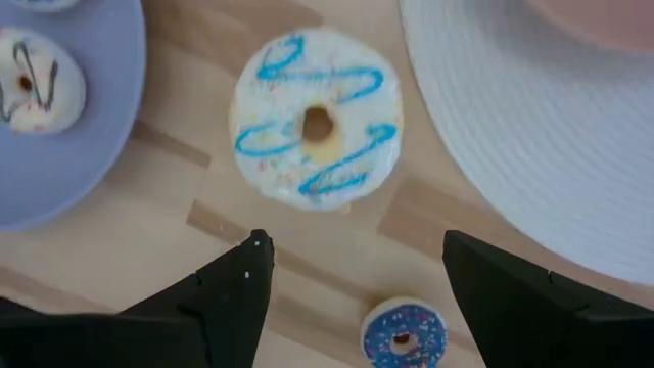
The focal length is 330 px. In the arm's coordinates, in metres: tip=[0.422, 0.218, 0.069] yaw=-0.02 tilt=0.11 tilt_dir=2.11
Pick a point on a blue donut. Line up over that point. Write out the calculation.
Blue donut: pixel (403, 316)
Where the gripper would land: (356, 198)
Offset right in the image ≈ 0.028 m
Offset up in the image ≈ -0.072 m
Image right, in the arm's axes = (cos(yaw), sin(yaw)) = (cos(-0.02), sin(-0.02)) = (1.000, -0.020)
Image up, in the arm's axes = (-sin(yaw), cos(yaw)) = (0.020, 1.000)
Move = offset right · image right + offset up · image up = 0.028 · (1.000, -0.020) + (-0.072) · (0.020, 1.000) = (0.027, -0.073) m
Goal = tip + move = (0.422, 0.218) + (0.027, -0.073) = (0.449, 0.145) m
Distance to move = √(0.027² + (-0.073)²) = 0.078 m
Lined up to begin with (within 0.02 m)? 0.078 ≥ 0.02, so no
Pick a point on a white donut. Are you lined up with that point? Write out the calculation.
White donut: pixel (314, 70)
Where the gripper would land: (356, 198)
Offset right in the image ≈ -0.019 m
Offset up in the image ≈ 0.057 m
Image right, in the arm's axes = (cos(yaw), sin(yaw)) = (cos(-0.02), sin(-0.02)) = (1.000, -0.020)
Image up, in the arm's axes = (-sin(yaw), cos(yaw)) = (0.020, 1.000)
Move = offset right · image right + offset up · image up = -0.019 · (1.000, -0.020) + 0.057 · (0.020, 1.000) = (-0.018, 0.057) m
Goal = tip + move = (0.422, 0.218) + (-0.018, 0.057) = (0.404, 0.275) m
Distance to move = √((-0.018)² + 0.057²) = 0.060 m
Lined up (within 0.02 m)? 0.060 ≥ 0.02, so no
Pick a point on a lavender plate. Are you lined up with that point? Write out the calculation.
Lavender plate: pixel (55, 165)
Where the gripper would land: (356, 198)
Offset right in the image ≈ -0.158 m
Offset up in the image ≈ 0.011 m
Image right, in the arm's axes = (cos(yaw), sin(yaw)) = (cos(-0.02), sin(-0.02)) = (1.000, -0.020)
Image up, in the arm's axes = (-sin(yaw), cos(yaw)) = (0.020, 1.000)
Move = offset right · image right + offset up · image up = -0.158 · (1.000, -0.020) + 0.011 · (0.020, 1.000) = (-0.158, 0.014) m
Goal = tip + move = (0.422, 0.218) + (-0.158, 0.014) = (0.264, 0.232) m
Distance to move = √((-0.158)² + 0.014²) = 0.159 m
Lined up (within 0.02 m)? 0.159 ≥ 0.02, so no
